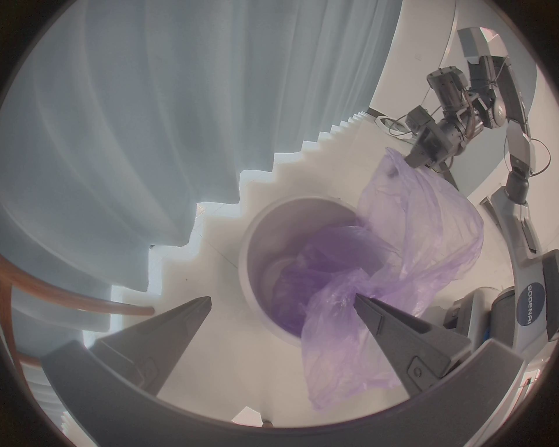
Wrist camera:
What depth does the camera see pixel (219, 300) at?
37 centimeters

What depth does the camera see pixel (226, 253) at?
44 centimeters

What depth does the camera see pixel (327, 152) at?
80 centimeters

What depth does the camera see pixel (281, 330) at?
14 centimeters

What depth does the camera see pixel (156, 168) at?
24 centimeters

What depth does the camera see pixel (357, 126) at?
110 centimeters

